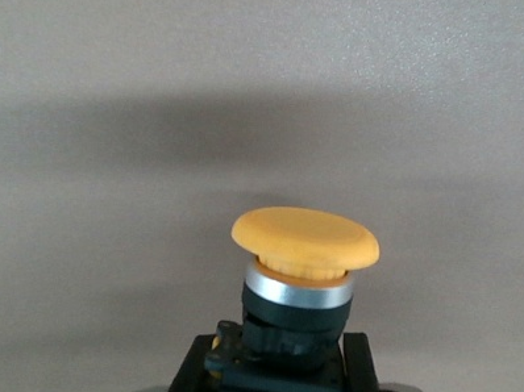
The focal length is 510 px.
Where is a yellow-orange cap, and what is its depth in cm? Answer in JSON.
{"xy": [312, 245], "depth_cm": 12.8}
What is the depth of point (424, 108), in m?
0.198
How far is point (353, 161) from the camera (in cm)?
20.2
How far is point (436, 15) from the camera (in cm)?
19.2
